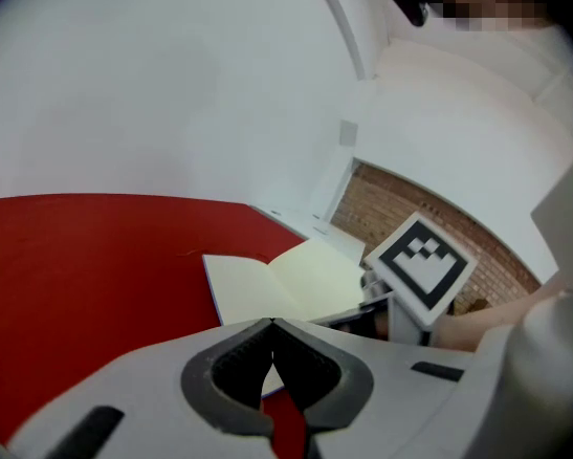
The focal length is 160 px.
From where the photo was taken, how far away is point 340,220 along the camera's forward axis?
5.412ft

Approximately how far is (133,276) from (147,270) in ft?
0.077

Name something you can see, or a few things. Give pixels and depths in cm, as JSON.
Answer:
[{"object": "notebook", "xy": [281, 280], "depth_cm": 31.2}]

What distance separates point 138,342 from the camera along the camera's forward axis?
99 millimetres

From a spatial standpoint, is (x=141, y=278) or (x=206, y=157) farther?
(x=206, y=157)

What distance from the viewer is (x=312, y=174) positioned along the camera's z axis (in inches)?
49.75

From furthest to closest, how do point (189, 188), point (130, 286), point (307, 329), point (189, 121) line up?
point (189, 188) > point (189, 121) > point (130, 286) > point (307, 329)

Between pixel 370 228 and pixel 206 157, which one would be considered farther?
pixel 370 228

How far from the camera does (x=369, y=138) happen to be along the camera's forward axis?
1.316 meters

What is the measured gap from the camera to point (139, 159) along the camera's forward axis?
34.4 cm

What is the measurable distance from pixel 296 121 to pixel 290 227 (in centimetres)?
61.0

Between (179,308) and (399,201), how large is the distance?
5.706 ft

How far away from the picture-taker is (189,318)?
0.158 meters

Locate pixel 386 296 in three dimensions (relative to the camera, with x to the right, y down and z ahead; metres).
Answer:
(0.069, 0.044, 0.094)

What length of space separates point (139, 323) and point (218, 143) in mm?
618

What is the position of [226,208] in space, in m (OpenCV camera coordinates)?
(-0.246, -0.092, 0.628)

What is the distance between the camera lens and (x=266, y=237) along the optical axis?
511 mm

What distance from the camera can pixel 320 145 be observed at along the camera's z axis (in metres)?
1.135
